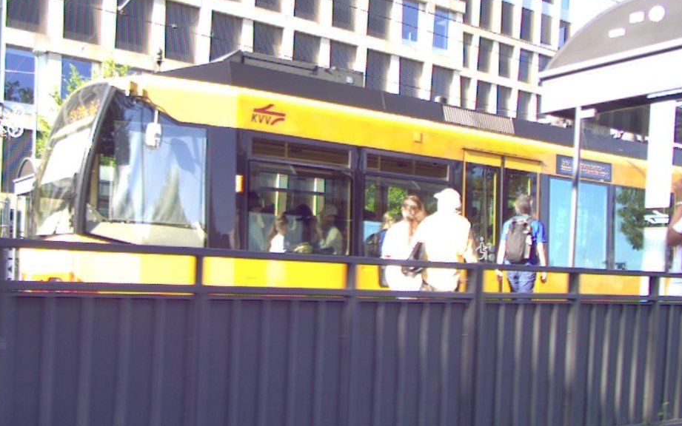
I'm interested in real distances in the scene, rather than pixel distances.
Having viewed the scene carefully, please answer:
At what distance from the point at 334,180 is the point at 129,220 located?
503cm

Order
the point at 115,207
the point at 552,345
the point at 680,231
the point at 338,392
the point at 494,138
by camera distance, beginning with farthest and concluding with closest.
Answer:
1. the point at 494,138
2. the point at 115,207
3. the point at 680,231
4. the point at 552,345
5. the point at 338,392

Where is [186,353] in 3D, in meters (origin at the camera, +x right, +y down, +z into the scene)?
(-0.55, 0.48, 2.52)

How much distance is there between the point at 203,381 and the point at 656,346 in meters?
2.89

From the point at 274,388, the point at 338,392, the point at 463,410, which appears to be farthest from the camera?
the point at 463,410

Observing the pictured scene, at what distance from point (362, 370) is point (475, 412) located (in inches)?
28.9

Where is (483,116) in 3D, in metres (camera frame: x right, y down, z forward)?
(1.98, -1.29, 10.95)

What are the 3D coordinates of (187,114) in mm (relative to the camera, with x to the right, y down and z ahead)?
(-1648, -1018, 7761)

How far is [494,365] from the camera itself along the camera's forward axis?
11.6 ft

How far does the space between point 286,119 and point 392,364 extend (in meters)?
5.64

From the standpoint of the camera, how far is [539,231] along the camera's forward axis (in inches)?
354

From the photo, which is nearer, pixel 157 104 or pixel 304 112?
pixel 157 104

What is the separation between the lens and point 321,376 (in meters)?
2.96

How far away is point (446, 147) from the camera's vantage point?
33.2 ft

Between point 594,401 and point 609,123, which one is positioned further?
point 609,123

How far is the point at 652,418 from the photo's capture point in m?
4.28

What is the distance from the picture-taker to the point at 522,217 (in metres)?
8.69

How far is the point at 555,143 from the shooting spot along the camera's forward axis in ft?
37.8

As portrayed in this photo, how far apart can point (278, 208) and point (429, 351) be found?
7204 mm

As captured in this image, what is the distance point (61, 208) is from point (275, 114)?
103 inches

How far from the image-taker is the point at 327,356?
2.93m

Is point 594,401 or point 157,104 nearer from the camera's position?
point 594,401

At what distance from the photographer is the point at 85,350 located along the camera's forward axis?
230cm
